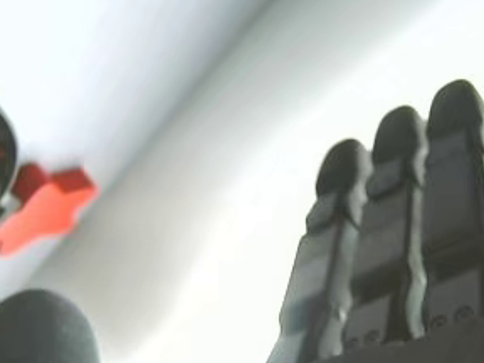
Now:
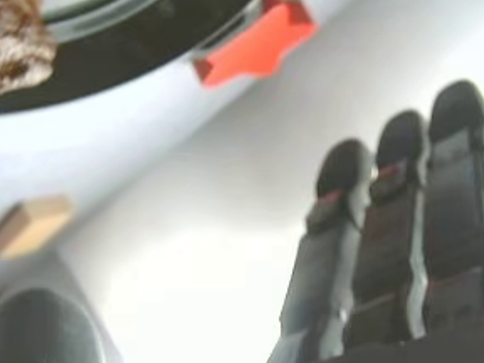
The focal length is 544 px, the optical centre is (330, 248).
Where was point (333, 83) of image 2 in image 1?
[143, 220]
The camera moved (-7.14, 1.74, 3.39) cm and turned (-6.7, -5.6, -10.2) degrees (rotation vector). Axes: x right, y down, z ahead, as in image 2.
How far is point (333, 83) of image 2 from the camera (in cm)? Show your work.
Same point in image 1: (143, 220)
Lens distortion: small
Without the rotation = (143, 220) rotated by (6.7, 5.6, 10.2) degrees = (211, 130)
Shift in x = 211 − 333 = -122 px
Pixels from centre = 211 − 330 = -119 px
Depth = (focal length × move right − pixels from centre × move ahead) ÷ shift = (544 × (-7.14) − (-119) × 3.39) ÷ (-122) = (-3884.16 − (-403.41)) ÷ (-122) = -3480.75 ÷ (-122) = 28.5 cm
